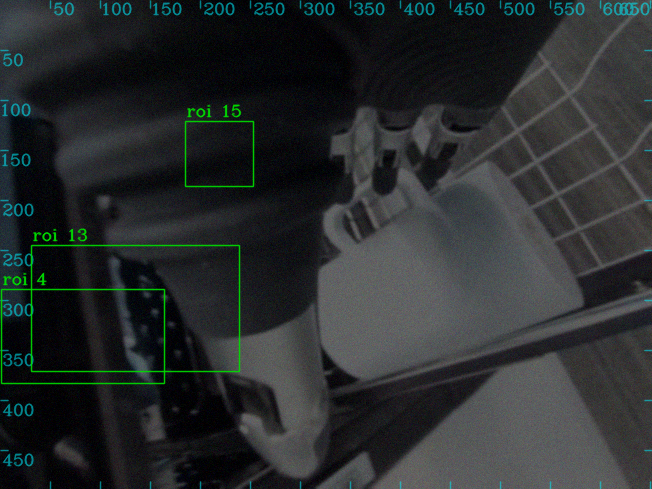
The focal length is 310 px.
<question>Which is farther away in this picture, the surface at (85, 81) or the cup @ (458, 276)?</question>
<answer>the cup @ (458, 276)</answer>
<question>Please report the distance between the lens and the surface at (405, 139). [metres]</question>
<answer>about 0.155 m</answer>
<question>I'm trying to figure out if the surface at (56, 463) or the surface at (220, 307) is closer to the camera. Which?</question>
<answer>the surface at (220, 307)</answer>
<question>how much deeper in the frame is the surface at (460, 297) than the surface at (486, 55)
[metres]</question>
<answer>about 0.069 m</answer>
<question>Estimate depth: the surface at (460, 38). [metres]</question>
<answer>about 0.064 m</answer>
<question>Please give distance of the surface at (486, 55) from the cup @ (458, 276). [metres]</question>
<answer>about 0.090 m</answer>
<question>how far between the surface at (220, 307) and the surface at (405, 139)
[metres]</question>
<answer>about 0.131 m</answer>
